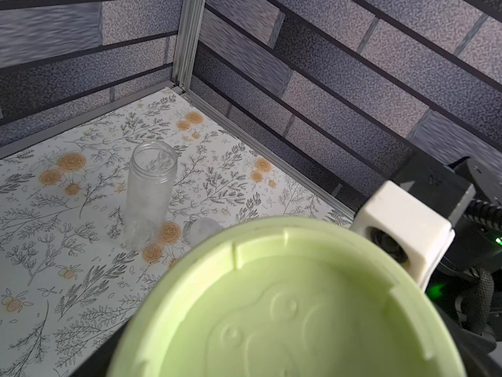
(1) The tall slim jar: left or right of the hand? Format: JSON
Solution: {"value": "left"}
(2) Suppose you drive the end effector forward by 50 cm. Would you still come up short of the tall slim jar? Format: JSON
Solution: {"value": false}
